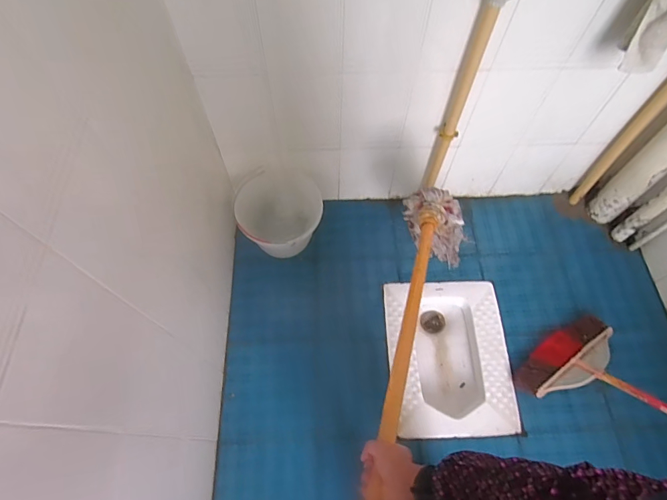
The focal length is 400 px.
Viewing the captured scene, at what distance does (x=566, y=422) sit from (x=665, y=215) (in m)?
0.80

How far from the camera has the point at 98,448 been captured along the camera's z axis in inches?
24.22

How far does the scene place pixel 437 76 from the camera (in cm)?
109.7

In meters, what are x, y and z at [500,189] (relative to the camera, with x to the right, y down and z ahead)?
(0.672, -0.243, 1.599)

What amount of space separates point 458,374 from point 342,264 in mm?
562

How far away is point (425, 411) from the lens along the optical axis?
123.2 centimetres

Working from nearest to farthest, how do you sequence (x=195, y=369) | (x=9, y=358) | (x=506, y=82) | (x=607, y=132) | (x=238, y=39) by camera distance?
(x=9, y=358) → (x=238, y=39) → (x=195, y=369) → (x=506, y=82) → (x=607, y=132)

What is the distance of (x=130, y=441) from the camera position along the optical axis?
71.9cm

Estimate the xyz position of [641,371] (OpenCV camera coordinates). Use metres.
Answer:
(0.975, 0.385, 1.261)

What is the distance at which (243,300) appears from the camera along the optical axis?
1.37m

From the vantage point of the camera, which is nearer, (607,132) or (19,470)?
(19,470)

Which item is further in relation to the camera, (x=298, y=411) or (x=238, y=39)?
(x=298, y=411)

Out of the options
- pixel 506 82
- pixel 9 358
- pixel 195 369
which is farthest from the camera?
pixel 506 82

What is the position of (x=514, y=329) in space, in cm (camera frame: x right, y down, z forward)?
(62.7, 27.8, 138.3)

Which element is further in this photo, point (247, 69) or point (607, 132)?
point (607, 132)

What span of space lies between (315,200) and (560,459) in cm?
108.4

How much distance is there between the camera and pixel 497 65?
3.887ft

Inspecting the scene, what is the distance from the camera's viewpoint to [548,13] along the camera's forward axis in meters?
1.02

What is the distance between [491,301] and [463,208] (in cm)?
39.3

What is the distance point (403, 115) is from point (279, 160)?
422mm

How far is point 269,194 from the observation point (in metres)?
1.35

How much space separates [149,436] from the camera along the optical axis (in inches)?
31.27

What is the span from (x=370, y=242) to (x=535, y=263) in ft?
2.04
